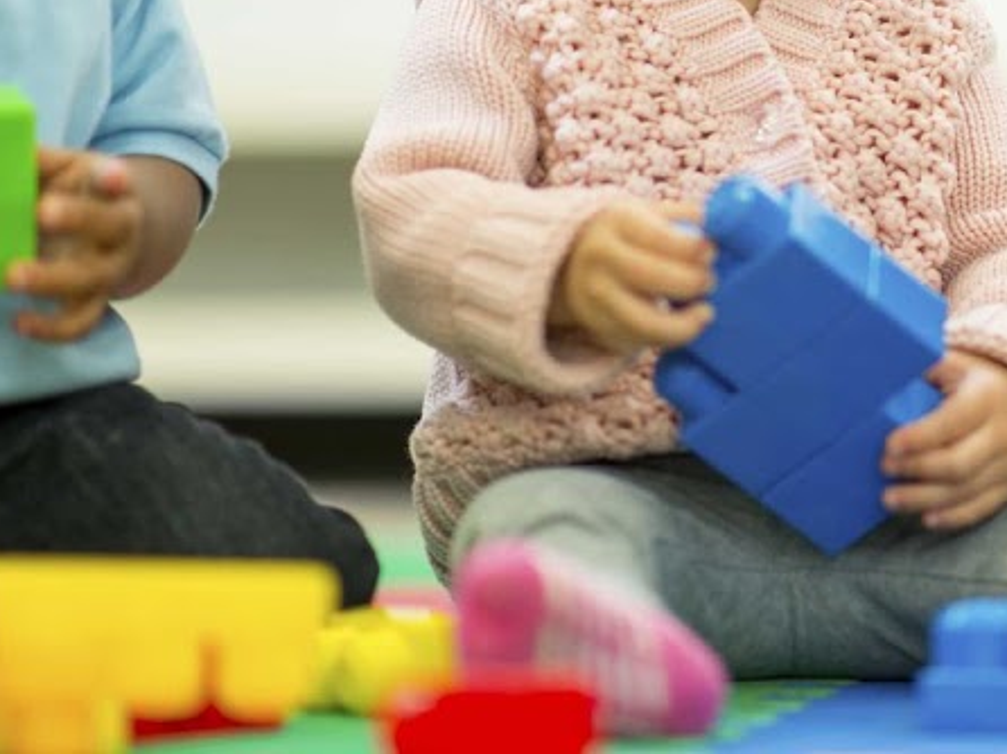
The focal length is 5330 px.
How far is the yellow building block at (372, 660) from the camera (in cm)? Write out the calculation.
Opposite edges: (316, 660), (456, 660)
Real size ≈ 4.2 cm
Apparent size = 456 − 316 = 140 px
Distance from the camera = focal length × real size / apparent size = 5330 × 4.2 / 140 = 159.9 cm
